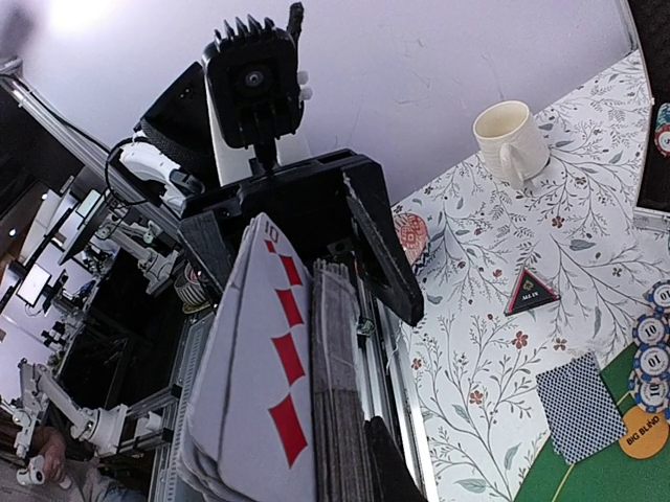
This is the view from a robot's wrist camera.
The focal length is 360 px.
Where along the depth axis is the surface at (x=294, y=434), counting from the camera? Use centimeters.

around 6.5 centimeters

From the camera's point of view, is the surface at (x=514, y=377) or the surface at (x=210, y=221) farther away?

the surface at (x=514, y=377)

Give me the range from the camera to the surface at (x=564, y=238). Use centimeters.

around 37.1 centimeters

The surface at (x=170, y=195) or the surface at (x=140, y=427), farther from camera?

the surface at (x=140, y=427)

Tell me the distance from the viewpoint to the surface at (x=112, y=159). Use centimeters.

around 41.0 centimeters

